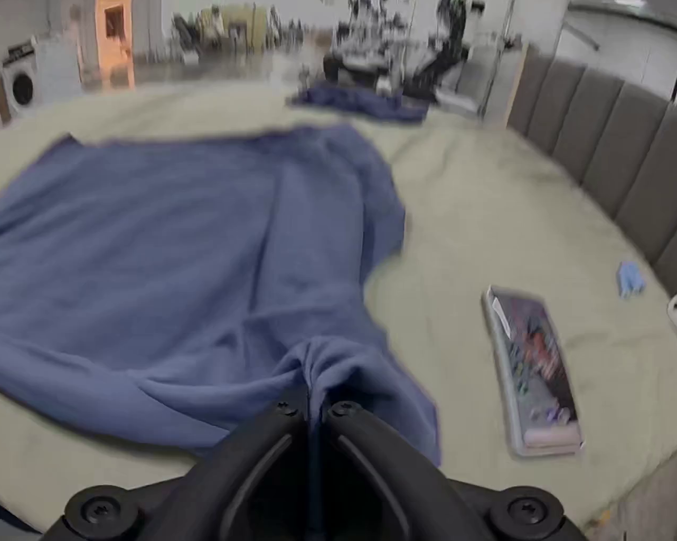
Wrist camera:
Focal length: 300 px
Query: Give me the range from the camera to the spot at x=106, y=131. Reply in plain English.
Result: The distance from the camera to the spot at x=106, y=131 is 414 mm.
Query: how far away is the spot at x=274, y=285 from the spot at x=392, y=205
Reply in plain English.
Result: The 3D distance between the spot at x=392, y=205 and the spot at x=274, y=285 comes to 164 mm.
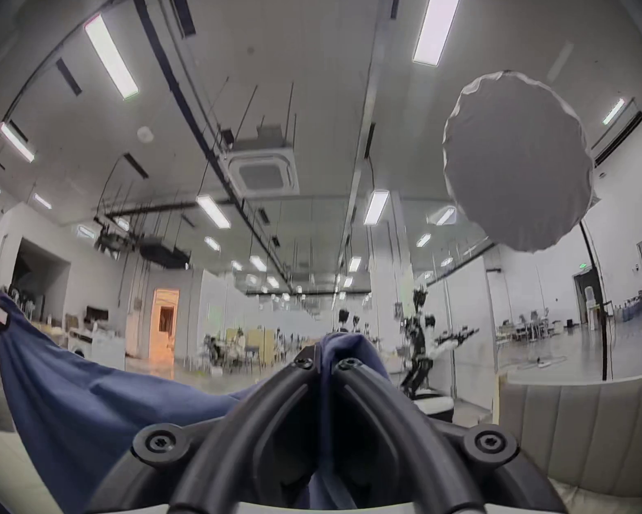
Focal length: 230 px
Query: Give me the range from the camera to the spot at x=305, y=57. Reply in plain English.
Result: The distance from the camera to the spot at x=305, y=57 is 2957 mm.
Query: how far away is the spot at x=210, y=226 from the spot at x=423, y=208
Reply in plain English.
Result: The 3D distance between the spot at x=423, y=208 and the spot at x=210, y=226 comes to 7208 mm.
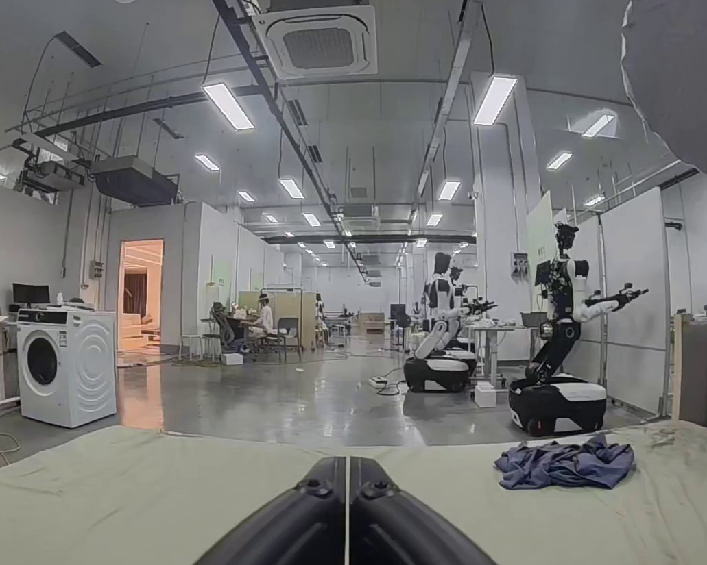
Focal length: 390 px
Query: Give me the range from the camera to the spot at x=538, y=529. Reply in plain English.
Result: The distance from the camera to the spot at x=538, y=529 is 533 mm.
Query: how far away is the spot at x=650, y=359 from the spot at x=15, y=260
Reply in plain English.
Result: The 3D distance between the spot at x=15, y=260 and the spot at x=650, y=359 comes to 8729 mm.
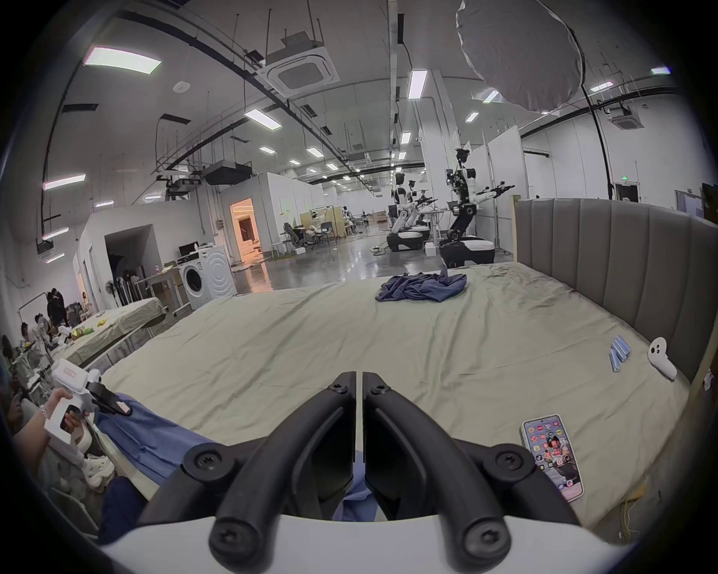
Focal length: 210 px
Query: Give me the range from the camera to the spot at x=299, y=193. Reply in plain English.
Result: The distance from the camera to the spot at x=299, y=193 is 7098 mm.
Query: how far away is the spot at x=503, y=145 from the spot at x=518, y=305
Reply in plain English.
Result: The 3D distance between the spot at x=518, y=305 and the spot at x=503, y=145 comes to 2858 mm.
